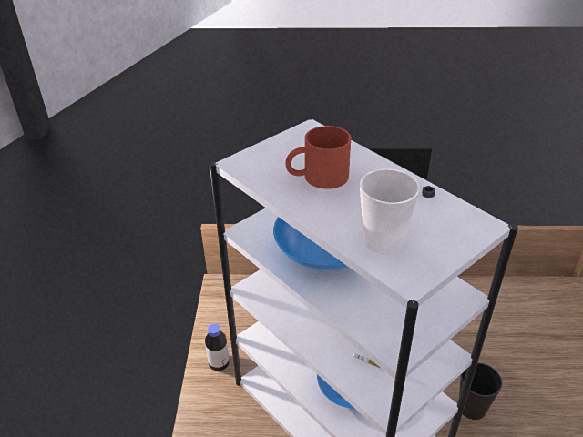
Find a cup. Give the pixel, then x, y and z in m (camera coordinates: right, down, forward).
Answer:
[482,386], at (0.446, 0.393, 1.374)

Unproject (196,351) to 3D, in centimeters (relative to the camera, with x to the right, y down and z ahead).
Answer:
(-24.7, 34.6, 152.1)

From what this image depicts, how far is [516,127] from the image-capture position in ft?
13.042

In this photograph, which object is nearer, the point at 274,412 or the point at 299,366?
the point at 299,366

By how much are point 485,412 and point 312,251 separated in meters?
0.621

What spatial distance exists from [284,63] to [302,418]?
12.751 ft

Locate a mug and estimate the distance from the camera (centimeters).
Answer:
(322, 160), 94.0 centimeters

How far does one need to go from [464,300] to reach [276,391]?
23.57 inches

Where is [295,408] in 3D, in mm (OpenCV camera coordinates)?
(10, 443, 1371)

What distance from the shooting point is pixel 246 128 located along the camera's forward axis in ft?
13.167

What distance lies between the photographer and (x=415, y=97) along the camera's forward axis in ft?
14.202

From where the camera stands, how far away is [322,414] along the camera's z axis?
3.869 feet

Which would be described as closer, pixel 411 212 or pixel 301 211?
pixel 411 212

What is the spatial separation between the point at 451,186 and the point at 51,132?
2669 mm

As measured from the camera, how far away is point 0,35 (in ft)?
11.428

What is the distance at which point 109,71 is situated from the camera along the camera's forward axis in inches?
181.43

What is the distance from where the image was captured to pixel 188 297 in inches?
110.14

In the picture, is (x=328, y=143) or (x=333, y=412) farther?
(x=333, y=412)

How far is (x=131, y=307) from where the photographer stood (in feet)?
9.031
